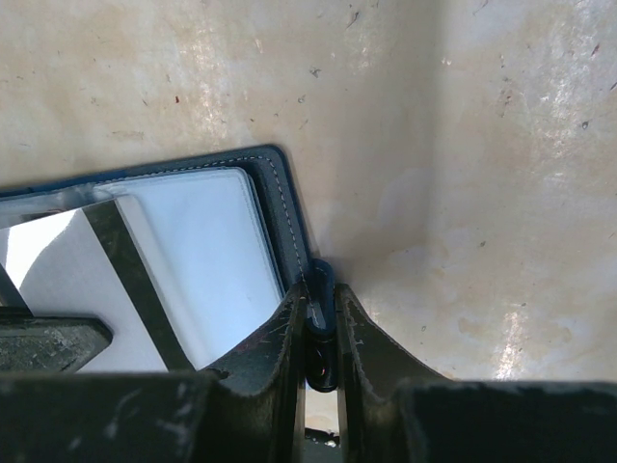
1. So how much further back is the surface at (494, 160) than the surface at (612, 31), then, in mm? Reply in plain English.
The extra depth of the surface at (494, 160) over the surface at (612, 31) is 21 millimetres.
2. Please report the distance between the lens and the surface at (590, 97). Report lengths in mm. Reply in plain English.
In this image, the depth of the surface at (590, 97) is roughly 100 millimetres.
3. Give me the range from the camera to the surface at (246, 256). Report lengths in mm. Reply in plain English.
The distance between the lens and the surface at (246, 256) is 149 millimetres.
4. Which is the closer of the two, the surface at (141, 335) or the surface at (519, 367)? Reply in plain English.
Of the surface at (141, 335) and the surface at (519, 367), nearest the camera position is the surface at (519, 367).
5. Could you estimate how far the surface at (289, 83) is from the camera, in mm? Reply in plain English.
Relative to the camera, the surface at (289, 83) sits at a depth of 121 millimetres.
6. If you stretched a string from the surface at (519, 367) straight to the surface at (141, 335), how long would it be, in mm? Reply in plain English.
The surface at (141, 335) lies at a distance from the surface at (519, 367) of about 147 millimetres.
